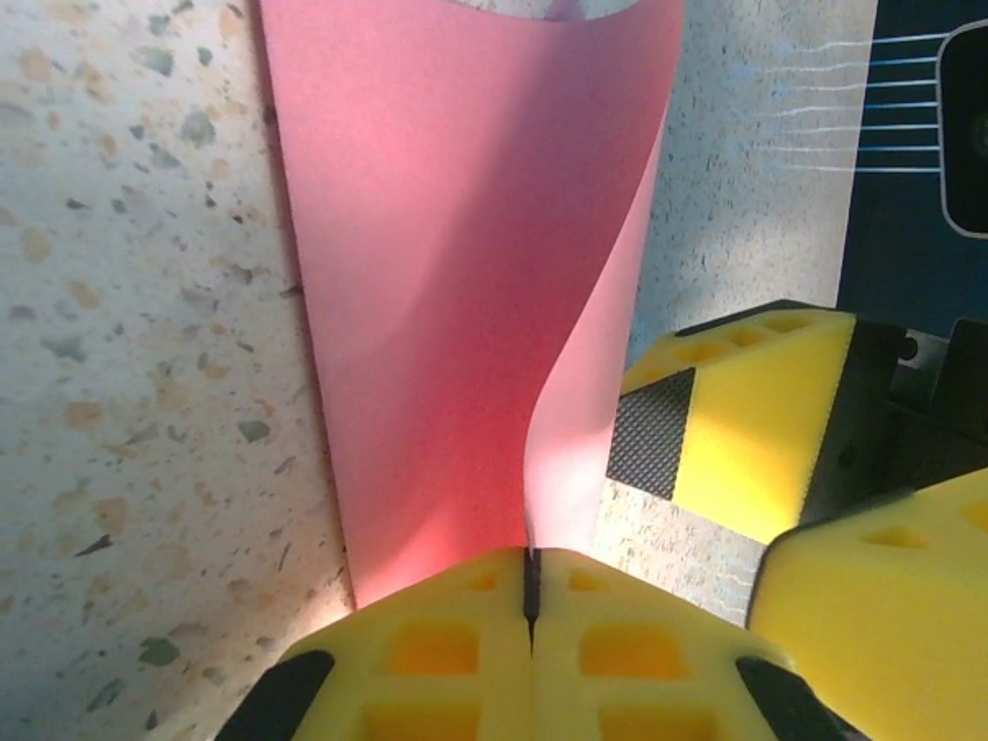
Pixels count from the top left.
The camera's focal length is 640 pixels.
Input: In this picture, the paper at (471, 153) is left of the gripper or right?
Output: left
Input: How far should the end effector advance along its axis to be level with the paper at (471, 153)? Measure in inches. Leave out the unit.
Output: 1.3
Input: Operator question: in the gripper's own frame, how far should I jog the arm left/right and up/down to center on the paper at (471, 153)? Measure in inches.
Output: left by 0.4 / up by 2.2
